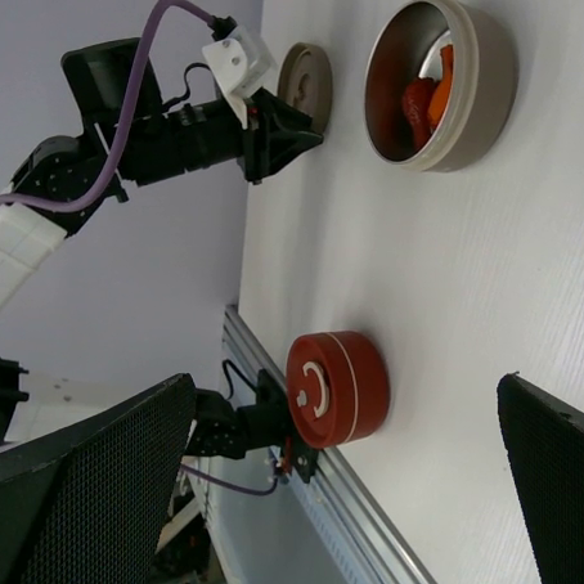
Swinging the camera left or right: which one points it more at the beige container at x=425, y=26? right
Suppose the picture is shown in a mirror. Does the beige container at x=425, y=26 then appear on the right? no
